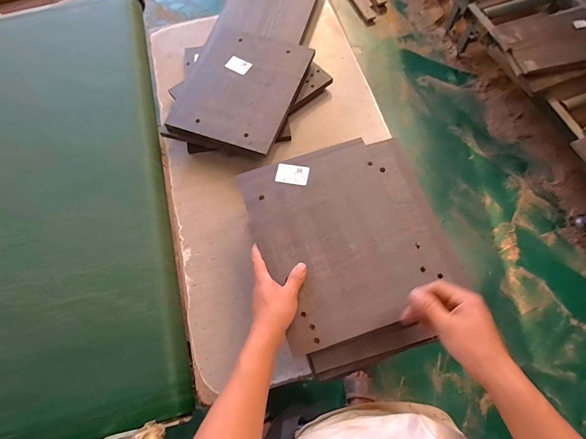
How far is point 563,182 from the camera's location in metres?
1.599

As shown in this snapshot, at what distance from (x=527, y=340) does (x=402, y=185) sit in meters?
1.224

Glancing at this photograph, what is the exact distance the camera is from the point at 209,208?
0.761 meters

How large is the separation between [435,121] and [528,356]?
3.901 feet

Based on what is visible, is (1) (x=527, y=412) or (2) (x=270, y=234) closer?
(1) (x=527, y=412)

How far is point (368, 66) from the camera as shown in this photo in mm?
2013

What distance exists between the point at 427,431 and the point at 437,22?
2253mm

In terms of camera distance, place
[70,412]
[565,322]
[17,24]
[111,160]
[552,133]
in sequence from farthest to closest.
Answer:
1. [552,133]
2. [565,322]
3. [17,24]
4. [111,160]
5. [70,412]

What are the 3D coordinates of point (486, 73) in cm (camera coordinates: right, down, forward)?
(109.2, -82.1, 189.3)

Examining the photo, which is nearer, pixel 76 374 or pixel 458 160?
pixel 76 374

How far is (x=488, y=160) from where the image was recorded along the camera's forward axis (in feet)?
5.504

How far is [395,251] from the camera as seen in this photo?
0.565 m

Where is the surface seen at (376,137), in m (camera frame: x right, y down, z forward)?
(0.210, -0.207, 0.843)

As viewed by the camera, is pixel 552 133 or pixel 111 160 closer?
pixel 111 160

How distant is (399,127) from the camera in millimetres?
1876

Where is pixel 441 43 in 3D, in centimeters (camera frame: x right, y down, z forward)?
(87.2, -103.4, 197.7)

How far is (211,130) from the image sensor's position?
2.527ft

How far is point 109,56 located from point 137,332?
79.7 cm

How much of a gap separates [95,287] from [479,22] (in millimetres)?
2014

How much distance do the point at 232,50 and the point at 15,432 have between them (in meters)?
0.918

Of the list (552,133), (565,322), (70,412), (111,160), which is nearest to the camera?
(70,412)

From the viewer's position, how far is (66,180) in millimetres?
840

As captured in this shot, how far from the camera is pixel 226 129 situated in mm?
771
